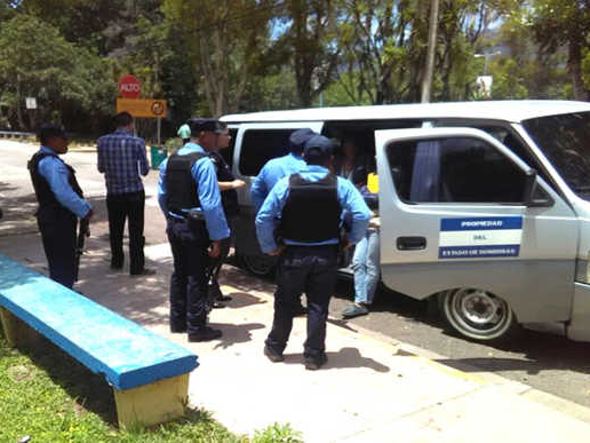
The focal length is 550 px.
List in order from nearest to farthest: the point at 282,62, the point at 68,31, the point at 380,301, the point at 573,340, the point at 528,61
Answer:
the point at 573,340, the point at 380,301, the point at 282,62, the point at 528,61, the point at 68,31

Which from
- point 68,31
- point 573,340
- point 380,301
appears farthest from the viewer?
point 68,31

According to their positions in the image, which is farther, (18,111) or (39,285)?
(18,111)

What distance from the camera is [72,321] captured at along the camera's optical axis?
11.8 feet

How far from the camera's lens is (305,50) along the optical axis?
26.5m

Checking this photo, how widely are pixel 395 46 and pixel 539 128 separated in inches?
809

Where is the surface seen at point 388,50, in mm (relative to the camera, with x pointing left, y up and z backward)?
(-3834, 7046, -23109)

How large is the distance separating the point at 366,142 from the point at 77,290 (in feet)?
11.5

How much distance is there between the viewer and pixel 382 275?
4.90 m

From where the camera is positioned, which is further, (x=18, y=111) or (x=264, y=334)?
(x=18, y=111)

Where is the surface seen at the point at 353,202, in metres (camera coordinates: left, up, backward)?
(-0.40, 0.13, -3.81)

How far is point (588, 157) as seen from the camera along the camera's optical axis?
445 centimetres

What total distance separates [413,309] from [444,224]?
154 centimetres

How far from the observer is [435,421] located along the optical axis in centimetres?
333

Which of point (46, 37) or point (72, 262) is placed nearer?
point (72, 262)

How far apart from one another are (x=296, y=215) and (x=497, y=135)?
1.96 meters

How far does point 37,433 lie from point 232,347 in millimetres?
1683

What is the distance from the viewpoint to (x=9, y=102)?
135ft

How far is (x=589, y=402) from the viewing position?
388cm

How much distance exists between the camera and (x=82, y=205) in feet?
15.3

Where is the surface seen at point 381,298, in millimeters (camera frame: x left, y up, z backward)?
(-952, -850, -6192)

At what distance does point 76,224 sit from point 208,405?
7.71ft

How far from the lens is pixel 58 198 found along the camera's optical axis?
14.9ft
